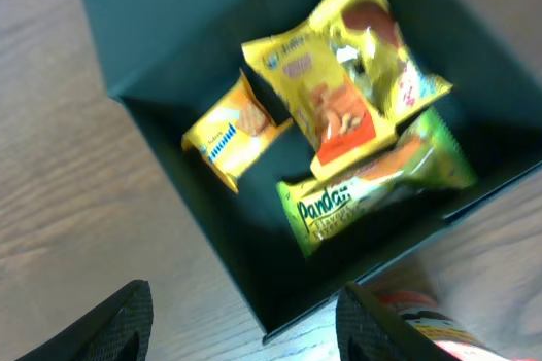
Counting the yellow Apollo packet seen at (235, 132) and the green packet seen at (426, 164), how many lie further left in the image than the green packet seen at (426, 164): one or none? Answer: One
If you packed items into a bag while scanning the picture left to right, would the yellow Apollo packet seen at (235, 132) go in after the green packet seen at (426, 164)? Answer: No
